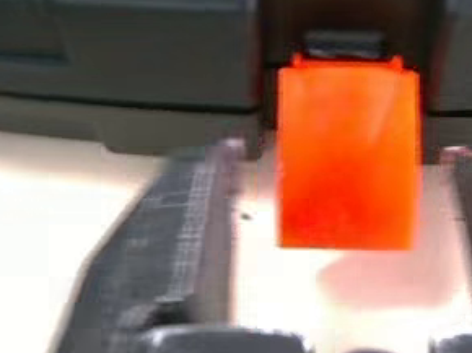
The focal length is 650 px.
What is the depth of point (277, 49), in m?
0.130
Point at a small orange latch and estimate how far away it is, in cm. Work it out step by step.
Location: (347, 114)
Edges: (349, 62), (349, 248)
Size in pixels = 248 - 62 = 186 px
True size ≈ 3.4 cm
Distance from the camera = focal length × true size / size in pixels = 650 × 3.4 / 186 = 11.9 cm
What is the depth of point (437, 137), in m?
0.143
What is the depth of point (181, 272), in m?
0.065
